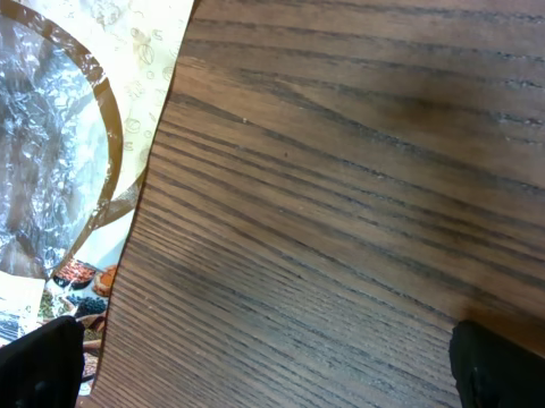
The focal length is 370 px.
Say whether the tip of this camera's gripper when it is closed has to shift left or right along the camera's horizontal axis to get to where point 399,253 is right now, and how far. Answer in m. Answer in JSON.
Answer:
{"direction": "right", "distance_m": 0.037}

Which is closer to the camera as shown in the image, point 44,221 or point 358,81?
point 358,81

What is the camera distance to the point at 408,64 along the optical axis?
0.10 metres

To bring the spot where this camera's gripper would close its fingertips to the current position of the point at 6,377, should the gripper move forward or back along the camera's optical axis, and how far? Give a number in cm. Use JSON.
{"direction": "back", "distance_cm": 3.0}

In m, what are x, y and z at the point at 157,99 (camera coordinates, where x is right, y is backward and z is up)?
(-0.041, -0.130, 0.037)

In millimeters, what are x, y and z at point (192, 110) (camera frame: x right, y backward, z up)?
(-28, -127, 32)

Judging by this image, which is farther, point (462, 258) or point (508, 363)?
point (462, 258)

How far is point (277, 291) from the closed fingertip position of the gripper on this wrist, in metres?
0.03

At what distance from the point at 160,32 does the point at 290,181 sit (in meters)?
0.07

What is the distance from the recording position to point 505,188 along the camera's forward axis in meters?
0.09

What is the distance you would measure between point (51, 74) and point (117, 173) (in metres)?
0.04

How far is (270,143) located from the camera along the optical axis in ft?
0.39

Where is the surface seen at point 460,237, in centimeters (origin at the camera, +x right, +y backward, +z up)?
(5.2, -10.0, -0.9)

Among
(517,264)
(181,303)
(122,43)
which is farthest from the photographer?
(181,303)

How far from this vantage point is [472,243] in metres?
0.10

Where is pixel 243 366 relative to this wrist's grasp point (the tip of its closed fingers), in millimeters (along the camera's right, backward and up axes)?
(-11, -42, -26)

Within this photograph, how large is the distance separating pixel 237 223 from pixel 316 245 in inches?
1.12

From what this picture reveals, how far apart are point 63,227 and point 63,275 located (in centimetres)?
2.1

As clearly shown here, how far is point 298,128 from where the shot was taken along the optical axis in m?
0.11

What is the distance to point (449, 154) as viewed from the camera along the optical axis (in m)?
0.10

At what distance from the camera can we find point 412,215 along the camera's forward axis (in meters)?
0.10

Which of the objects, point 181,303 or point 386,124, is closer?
point 386,124

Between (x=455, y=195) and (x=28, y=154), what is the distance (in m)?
0.14

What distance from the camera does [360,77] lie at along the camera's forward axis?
104mm

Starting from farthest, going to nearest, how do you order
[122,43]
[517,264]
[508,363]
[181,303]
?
[181,303] > [122,43] > [517,264] > [508,363]

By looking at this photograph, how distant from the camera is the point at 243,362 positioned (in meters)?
0.14
